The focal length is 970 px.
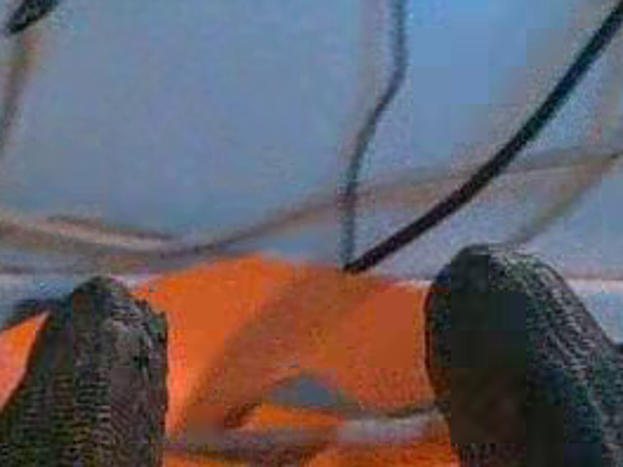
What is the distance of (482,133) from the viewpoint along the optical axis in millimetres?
443

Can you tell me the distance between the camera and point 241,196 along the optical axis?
0.455 m

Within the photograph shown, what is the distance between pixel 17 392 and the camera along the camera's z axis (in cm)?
7.9

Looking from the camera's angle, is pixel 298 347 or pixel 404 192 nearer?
pixel 298 347

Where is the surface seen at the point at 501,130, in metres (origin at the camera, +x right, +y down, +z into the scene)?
(0.085, -0.045, 0.442)

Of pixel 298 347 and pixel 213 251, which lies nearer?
pixel 298 347

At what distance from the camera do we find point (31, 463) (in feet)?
0.226

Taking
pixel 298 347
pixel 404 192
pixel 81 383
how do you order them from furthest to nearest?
pixel 404 192, pixel 298 347, pixel 81 383

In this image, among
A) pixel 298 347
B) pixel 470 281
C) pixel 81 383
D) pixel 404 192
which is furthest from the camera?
pixel 404 192

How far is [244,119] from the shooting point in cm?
44.7

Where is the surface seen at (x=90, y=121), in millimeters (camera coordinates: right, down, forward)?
(-105, -52, 450)

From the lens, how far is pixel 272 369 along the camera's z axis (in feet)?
1.203

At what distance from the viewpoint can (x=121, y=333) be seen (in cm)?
8.8

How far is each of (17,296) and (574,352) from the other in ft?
1.366

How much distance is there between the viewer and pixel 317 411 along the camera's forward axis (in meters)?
0.320

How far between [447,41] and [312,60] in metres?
0.061

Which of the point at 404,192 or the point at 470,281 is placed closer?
the point at 470,281

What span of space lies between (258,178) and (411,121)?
75 millimetres

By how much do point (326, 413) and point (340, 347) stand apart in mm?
58

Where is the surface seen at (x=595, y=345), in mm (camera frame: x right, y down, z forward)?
(24, 10, 82)

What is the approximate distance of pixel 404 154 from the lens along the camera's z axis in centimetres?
44.5

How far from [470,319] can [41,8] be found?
0.318m

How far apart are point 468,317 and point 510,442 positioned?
0.018m
